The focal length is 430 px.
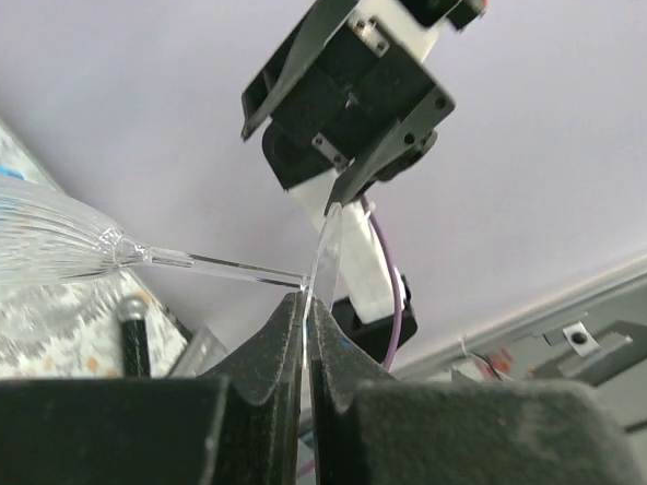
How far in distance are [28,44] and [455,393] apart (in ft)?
3.006

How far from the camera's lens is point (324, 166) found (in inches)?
15.41

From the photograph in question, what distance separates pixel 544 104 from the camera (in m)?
0.656

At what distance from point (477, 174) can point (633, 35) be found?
0.882 feet

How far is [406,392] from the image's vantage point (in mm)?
33

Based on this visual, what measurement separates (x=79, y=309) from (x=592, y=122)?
2.776 ft

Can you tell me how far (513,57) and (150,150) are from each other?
1.982 ft

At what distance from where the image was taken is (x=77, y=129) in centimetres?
75.1

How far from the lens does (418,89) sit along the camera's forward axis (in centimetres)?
30.4

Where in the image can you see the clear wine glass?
(35, 237)

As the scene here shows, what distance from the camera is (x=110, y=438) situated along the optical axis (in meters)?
0.030

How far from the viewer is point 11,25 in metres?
0.706

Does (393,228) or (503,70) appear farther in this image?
(393,228)

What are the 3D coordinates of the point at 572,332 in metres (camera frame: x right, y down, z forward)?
(0.454, 0.165, 0.787)

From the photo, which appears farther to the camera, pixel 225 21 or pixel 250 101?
pixel 225 21

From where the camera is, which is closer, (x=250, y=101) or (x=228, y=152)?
(x=250, y=101)

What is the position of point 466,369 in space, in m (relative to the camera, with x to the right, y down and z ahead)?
(0.285, 0.254, 0.856)

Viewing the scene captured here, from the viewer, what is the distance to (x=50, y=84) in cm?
72.9
